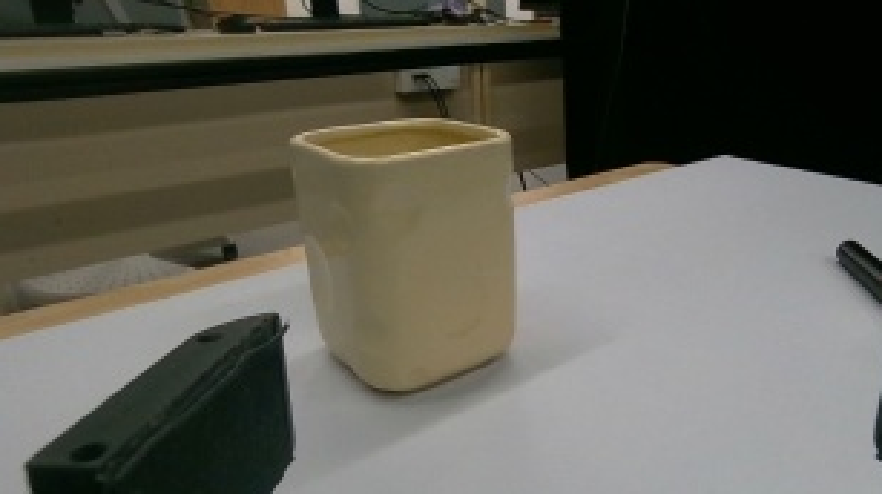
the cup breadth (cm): 9.2
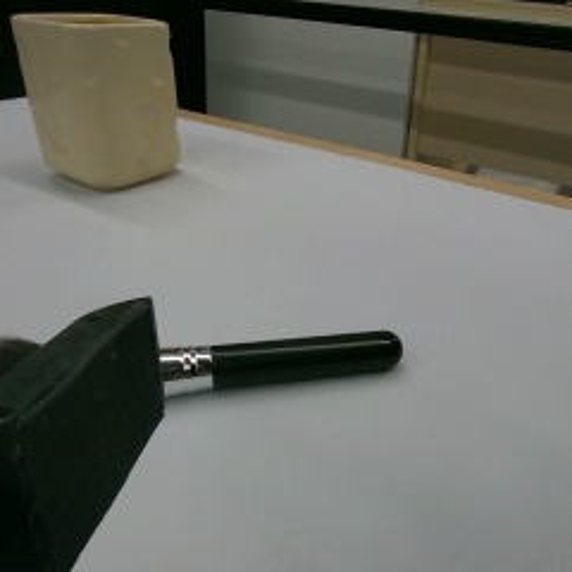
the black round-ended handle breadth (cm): 1.7
